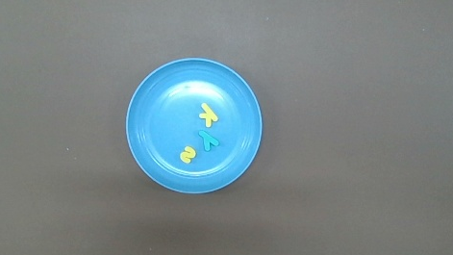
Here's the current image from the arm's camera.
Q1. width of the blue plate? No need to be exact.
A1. 196 millimeters.

